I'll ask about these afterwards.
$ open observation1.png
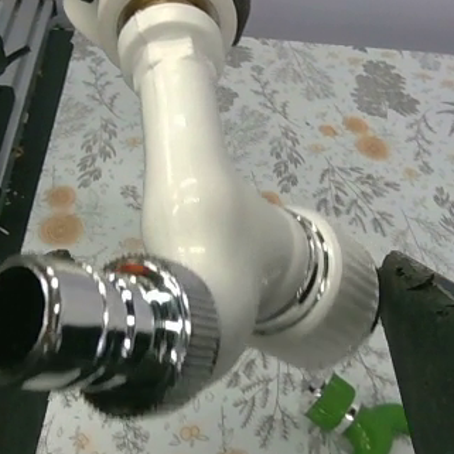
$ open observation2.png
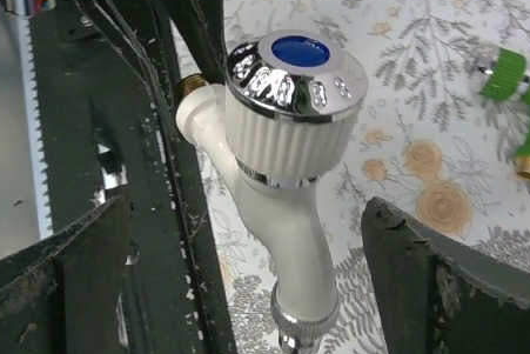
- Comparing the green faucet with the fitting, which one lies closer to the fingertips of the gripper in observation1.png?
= fitting
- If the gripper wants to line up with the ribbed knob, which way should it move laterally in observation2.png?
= right
